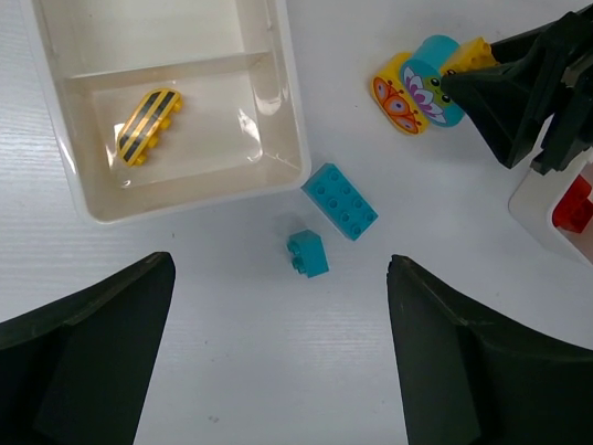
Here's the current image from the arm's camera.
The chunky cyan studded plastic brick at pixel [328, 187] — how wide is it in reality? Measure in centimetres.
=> roughly 3.3 cm
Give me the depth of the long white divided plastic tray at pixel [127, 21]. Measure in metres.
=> Roughly 0.321 m.
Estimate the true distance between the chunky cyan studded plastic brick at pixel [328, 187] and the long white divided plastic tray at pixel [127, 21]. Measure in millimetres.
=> About 199 mm.
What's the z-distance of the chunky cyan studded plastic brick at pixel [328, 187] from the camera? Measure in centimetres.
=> Around 36.2 cm.
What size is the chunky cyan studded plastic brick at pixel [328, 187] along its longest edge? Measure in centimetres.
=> Roughly 6.5 cm.
